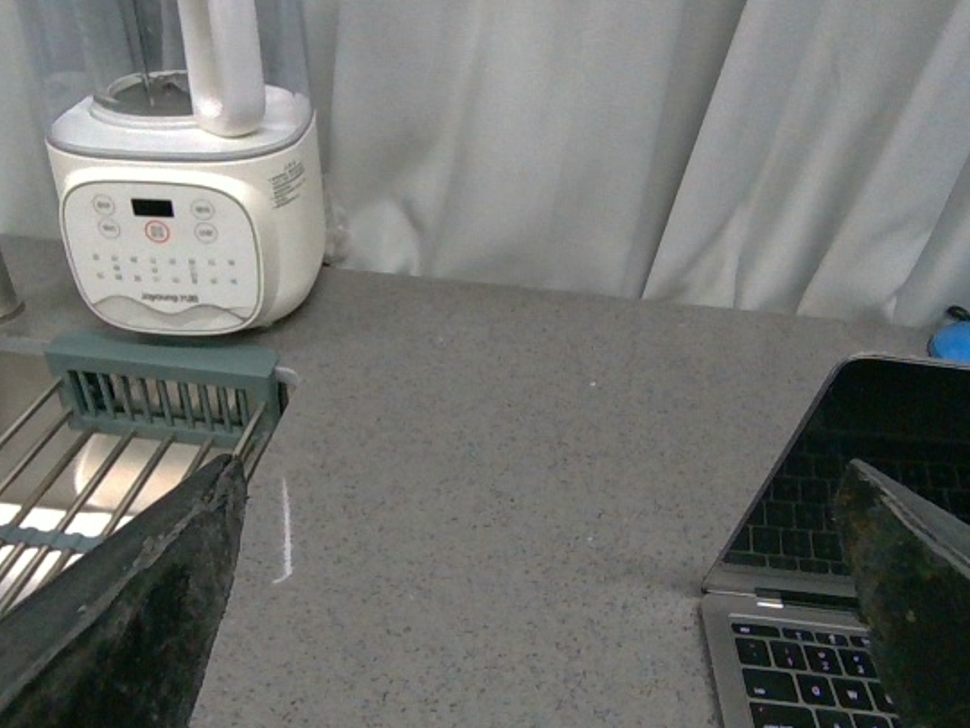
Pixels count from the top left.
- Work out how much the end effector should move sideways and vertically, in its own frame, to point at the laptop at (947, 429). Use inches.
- It's 7.7 in to the right and 4.6 in down.
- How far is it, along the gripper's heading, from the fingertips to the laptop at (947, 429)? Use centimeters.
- The laptop at (947, 429) is 16.8 cm ahead.
